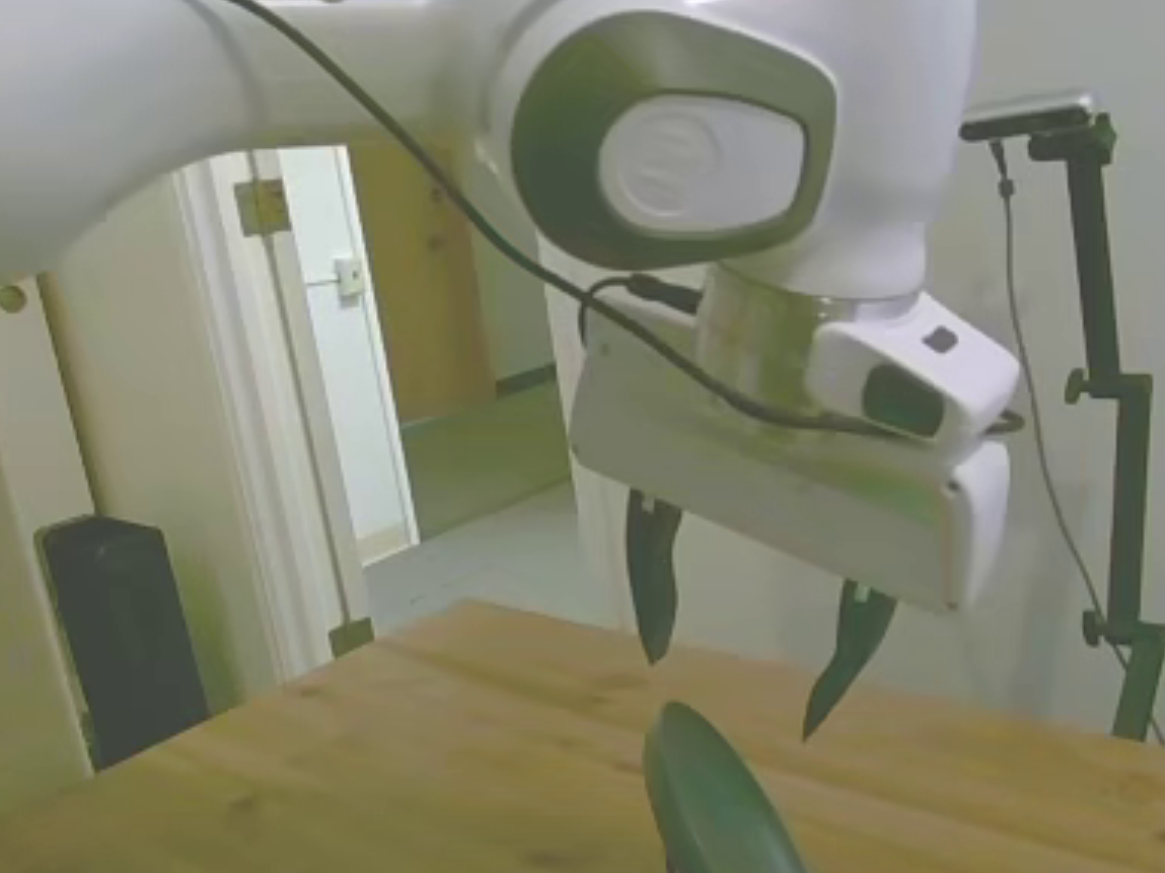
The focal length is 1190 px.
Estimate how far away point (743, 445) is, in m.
0.51
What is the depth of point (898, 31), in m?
0.40
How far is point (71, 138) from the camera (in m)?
0.35
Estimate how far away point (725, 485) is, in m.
0.53
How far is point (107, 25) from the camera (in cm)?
37.4
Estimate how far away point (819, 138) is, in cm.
39.9
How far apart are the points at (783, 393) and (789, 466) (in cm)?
4.8
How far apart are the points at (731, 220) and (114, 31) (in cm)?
20.5
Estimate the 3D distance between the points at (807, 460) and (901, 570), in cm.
5.9
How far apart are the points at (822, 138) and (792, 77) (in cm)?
2.3
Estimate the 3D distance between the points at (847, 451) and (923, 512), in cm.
3.9
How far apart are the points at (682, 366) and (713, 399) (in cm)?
2.0
